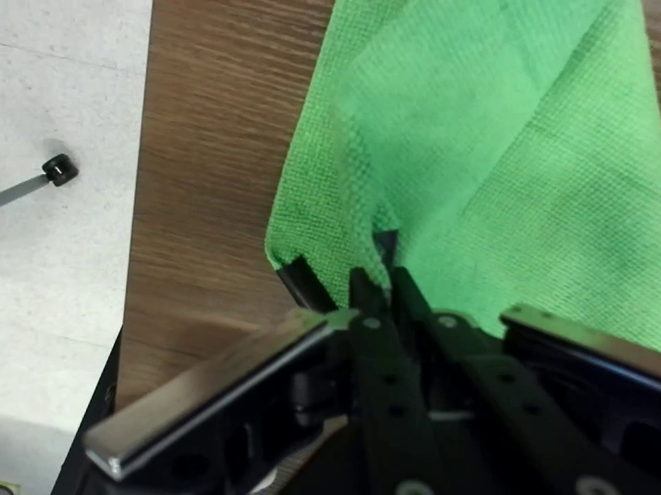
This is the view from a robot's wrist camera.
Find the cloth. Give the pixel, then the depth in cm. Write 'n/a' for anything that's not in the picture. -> (x=591, y=219), 20 cm
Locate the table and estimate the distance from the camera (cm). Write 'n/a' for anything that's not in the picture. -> (x=198, y=151), 21 cm
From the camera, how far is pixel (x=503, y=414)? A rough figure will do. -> Somewhere near 9 cm.
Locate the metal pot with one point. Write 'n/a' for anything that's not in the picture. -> n/a
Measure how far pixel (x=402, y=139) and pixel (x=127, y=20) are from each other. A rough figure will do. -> About 88 cm.
